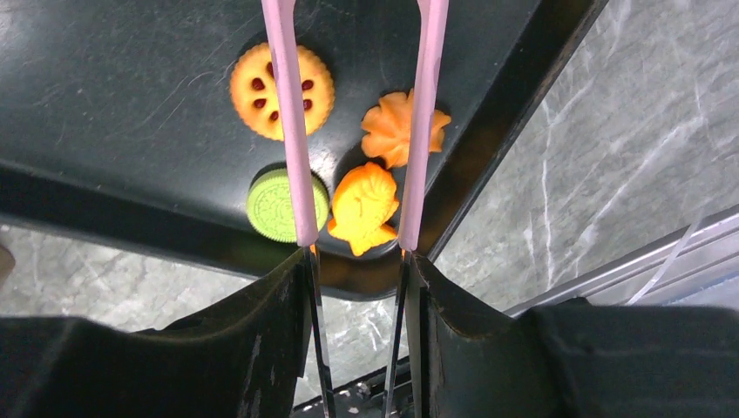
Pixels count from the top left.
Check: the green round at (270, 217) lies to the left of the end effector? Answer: yep
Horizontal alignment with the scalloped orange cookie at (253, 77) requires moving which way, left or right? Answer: To line up with the scalloped orange cookie at (253, 77), the gripper must shift left.
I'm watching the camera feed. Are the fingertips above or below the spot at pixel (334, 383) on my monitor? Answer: In the picture, the fingertips are above the spot at pixel (334, 383).
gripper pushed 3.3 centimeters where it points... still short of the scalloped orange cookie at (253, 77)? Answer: yep
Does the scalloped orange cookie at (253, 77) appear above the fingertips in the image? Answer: Yep.
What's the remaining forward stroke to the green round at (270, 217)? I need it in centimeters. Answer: To be level with the green round at (270, 217), the gripper must still advance 4.8 centimeters.
